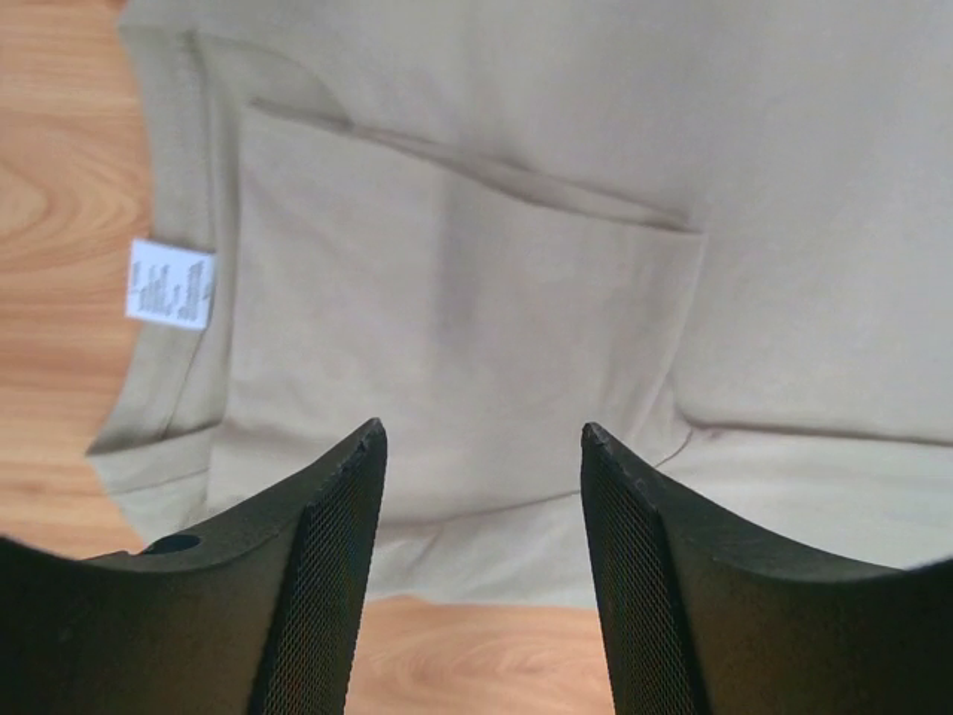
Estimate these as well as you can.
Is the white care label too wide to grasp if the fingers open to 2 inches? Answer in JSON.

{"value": false}

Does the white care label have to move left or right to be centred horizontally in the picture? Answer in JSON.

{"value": "right"}

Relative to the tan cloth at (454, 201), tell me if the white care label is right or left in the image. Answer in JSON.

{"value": "left"}

